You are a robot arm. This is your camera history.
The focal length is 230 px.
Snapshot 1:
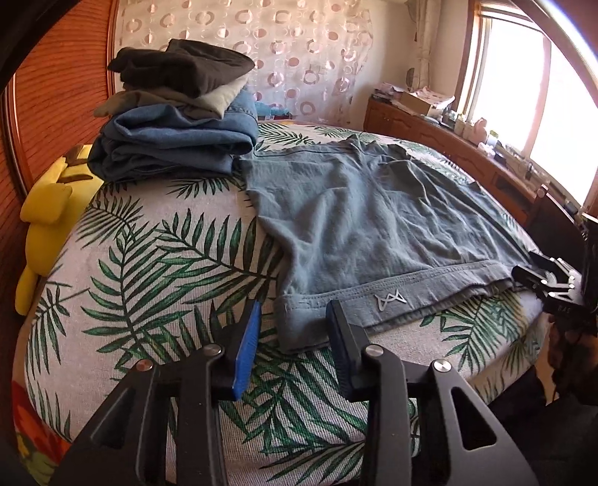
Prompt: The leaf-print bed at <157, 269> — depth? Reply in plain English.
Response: Along the camera's viewing axis, the leaf-print bed at <157, 269> is 13.7 centimeters out.

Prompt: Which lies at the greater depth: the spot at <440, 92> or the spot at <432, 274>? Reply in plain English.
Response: Ranking the spot at <440, 92> and the spot at <432, 274> by depth, the farther comes out as the spot at <440, 92>.

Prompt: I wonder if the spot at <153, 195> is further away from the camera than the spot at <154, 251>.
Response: yes

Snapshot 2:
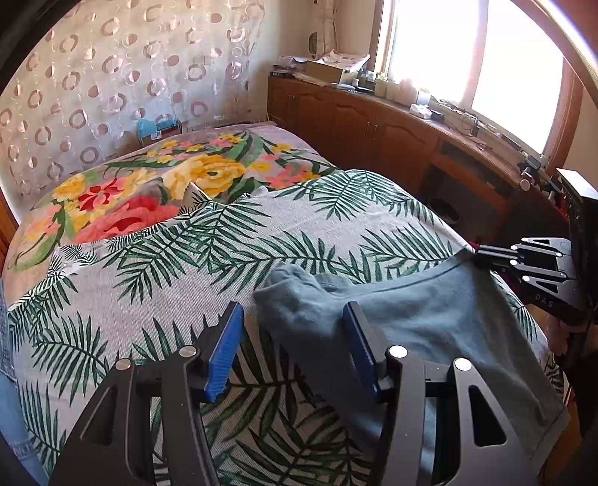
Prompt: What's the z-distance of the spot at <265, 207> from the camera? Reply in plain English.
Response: Relative to the camera, the spot at <265, 207> sits at a depth of 22.8 centimeters.

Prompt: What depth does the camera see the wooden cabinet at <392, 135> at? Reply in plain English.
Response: In this image, the depth of the wooden cabinet at <392, 135> is roughly 103.8 centimeters.

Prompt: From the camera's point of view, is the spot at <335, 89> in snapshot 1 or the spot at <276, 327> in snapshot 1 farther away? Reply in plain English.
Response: Between the spot at <276, 327> in snapshot 1 and the spot at <335, 89> in snapshot 1, the one lying at greater depth is the spot at <335, 89> in snapshot 1.

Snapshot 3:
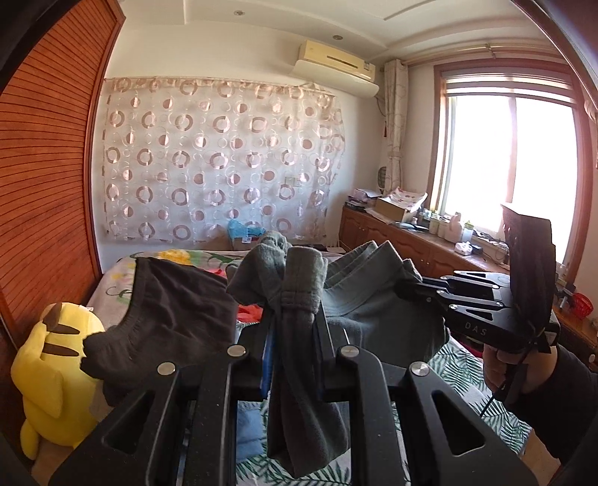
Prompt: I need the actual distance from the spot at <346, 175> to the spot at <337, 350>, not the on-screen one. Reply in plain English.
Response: The actual distance between the spot at <346, 175> and the spot at <337, 350> is close to 223.2 centimeters.

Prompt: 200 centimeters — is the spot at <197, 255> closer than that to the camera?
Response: yes

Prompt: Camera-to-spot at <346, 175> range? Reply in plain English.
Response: Measured from the camera, the spot at <346, 175> is 211.3 centimeters away.

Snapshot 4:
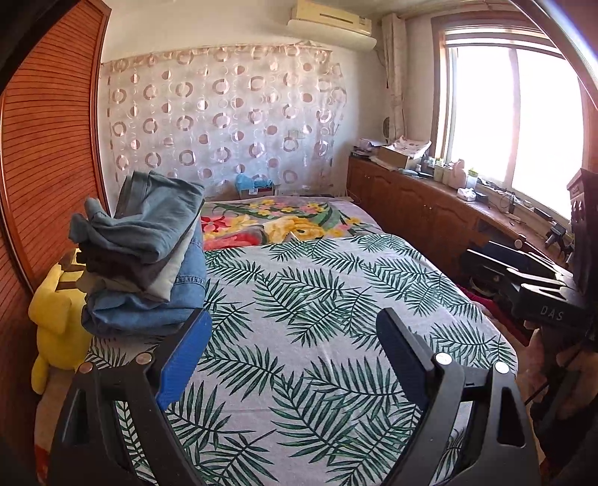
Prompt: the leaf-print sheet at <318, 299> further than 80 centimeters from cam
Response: no

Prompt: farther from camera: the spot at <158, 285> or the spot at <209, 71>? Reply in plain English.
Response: Between the spot at <209, 71> and the spot at <158, 285>, the one that lies farther from the camera is the spot at <209, 71>.

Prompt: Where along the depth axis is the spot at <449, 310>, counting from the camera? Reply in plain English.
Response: Along the camera's viewing axis, the spot at <449, 310> is 32.6 centimeters out.

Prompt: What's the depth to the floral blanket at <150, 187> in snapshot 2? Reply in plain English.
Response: From the lens, the floral blanket at <150, 187> in snapshot 2 is about 62.0 centimeters away.

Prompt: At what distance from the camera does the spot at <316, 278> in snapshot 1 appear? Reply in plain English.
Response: In camera coordinates, the spot at <316, 278> in snapshot 1 has a depth of 14.1 centimeters.

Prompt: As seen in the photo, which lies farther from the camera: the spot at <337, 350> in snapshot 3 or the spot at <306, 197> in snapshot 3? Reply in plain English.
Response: As for the spot at <337, 350> in snapshot 3 and the spot at <306, 197> in snapshot 3, the farther away is the spot at <306, 197> in snapshot 3.

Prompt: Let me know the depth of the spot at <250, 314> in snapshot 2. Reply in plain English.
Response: Seen from the camera, the spot at <250, 314> in snapshot 2 lies at a depth of 15.0 centimeters.

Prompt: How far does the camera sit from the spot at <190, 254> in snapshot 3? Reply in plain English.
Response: The picture puts the spot at <190, 254> in snapshot 3 at a depth of 118.3 centimeters.

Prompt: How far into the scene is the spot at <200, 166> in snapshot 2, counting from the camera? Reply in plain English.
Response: The picture puts the spot at <200, 166> in snapshot 2 at a depth of 73.6 centimeters.

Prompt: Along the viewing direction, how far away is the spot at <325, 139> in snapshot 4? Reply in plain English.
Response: Looking through the camera, the spot at <325, 139> in snapshot 4 is about 194.2 centimeters away.

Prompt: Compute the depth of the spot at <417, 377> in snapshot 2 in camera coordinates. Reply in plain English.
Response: The depth of the spot at <417, 377> in snapshot 2 is 6.0 centimeters.

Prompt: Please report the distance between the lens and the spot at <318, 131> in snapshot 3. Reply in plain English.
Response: The spot at <318, 131> in snapshot 3 has a depth from the camera of 186.6 centimeters.

